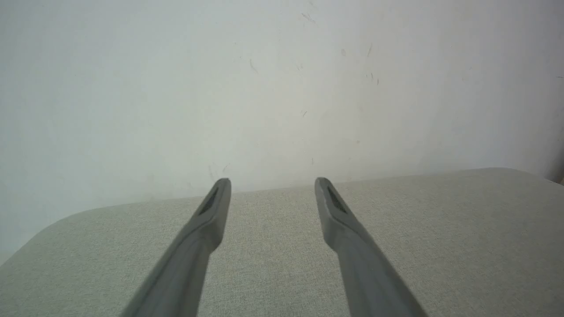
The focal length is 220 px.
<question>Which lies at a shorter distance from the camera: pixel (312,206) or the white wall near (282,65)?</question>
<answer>Pixel (312,206).</answer>
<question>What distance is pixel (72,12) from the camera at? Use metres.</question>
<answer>Around 0.375 metres.</answer>
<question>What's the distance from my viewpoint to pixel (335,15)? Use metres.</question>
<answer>Around 0.453 metres.</answer>
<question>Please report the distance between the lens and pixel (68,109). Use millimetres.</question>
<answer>Around 435 millimetres.</answer>
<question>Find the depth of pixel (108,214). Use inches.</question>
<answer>Around 15.1 inches.</answer>
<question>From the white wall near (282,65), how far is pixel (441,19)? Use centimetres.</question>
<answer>Around 39.5 centimetres.</answer>
